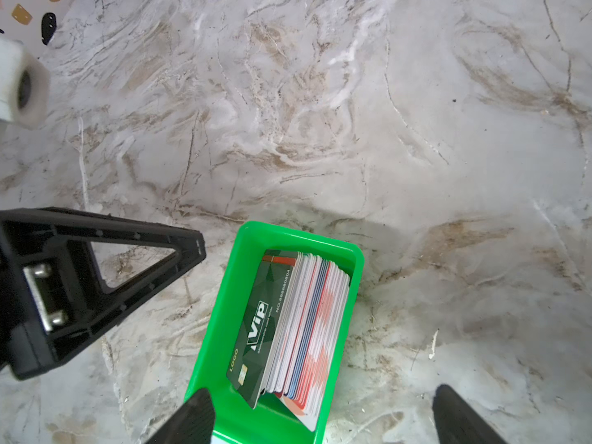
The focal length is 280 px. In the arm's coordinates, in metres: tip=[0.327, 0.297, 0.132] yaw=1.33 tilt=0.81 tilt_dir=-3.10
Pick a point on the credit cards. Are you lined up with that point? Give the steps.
Credit cards: at (302, 324)
Where the gripper would land if it went straight down: (363, 366)
Error right in the picture ≈ -0.031 m
Error up in the picture ≈ 0.026 m
Picture right, in the arm's axes = (cos(yaw), sin(yaw)) = (cos(1.33), sin(1.33)) = (0.238, 0.971)
Picture up, in the arm's axes = (-sin(yaw), cos(yaw)) = (-0.971, 0.238)
Move = error right × picture right + error up × picture up = -0.031 × (0.238, 0.971) + 0.026 × (-0.971, 0.238) = (-0.033, -0.024) m
Goal = tip + move = (0.327, 0.297) + (-0.033, -0.024) = (0.294, 0.273) m
Length of the move = √((-0.033)² + (-0.024)²) = 0.041 m
Lined up (within 0.02 m)? 0.041 ≥ 0.02, so no
